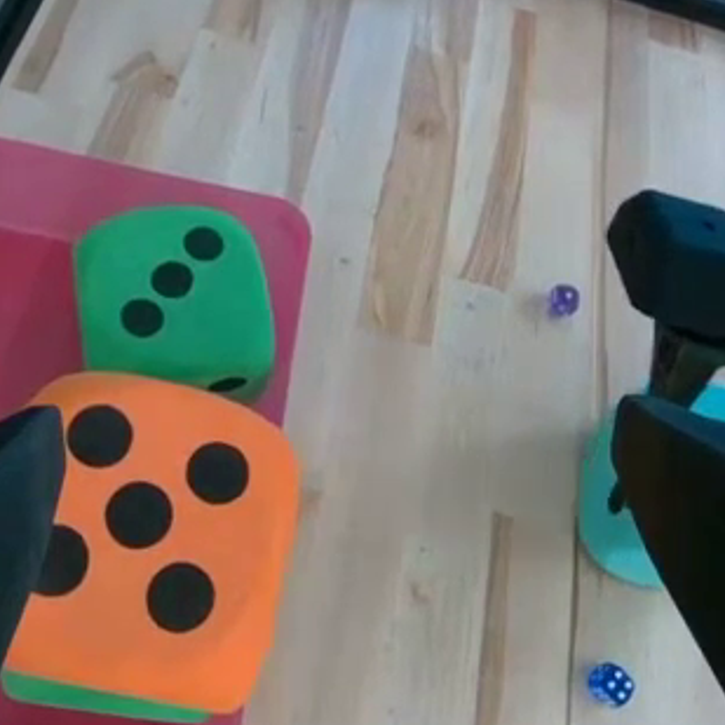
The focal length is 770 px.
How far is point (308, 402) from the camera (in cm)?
39.0
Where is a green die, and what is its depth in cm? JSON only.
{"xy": [172, 280], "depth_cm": 31.3}
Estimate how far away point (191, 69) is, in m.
0.47
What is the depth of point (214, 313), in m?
0.31
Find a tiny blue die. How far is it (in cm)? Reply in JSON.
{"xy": [608, 681], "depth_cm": 34.9}
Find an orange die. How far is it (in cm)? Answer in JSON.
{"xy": [151, 611], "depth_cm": 18.8}
